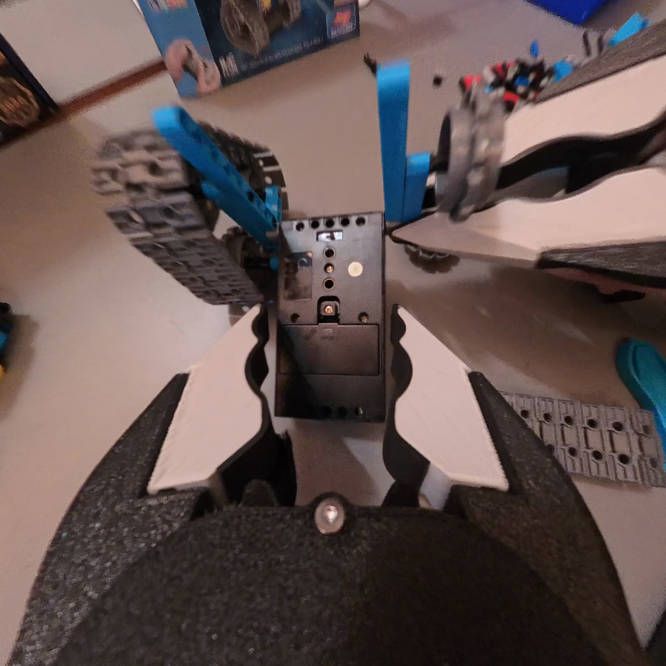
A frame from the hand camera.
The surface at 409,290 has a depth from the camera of 194 millimeters.
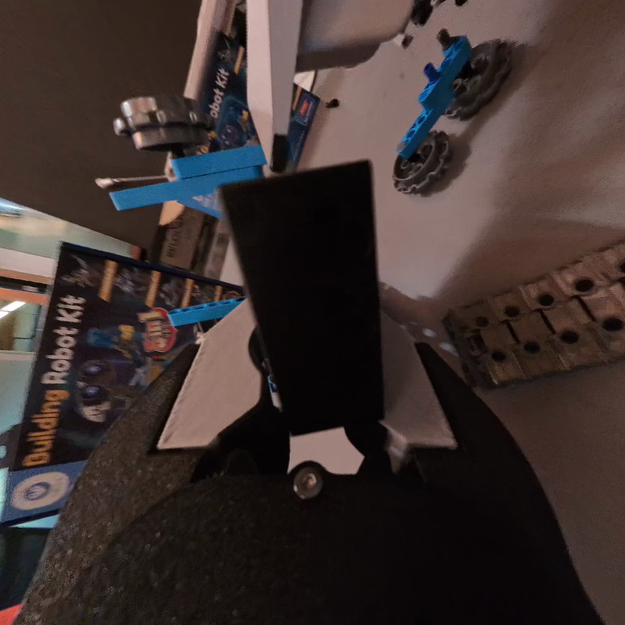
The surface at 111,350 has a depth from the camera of 327 millimeters.
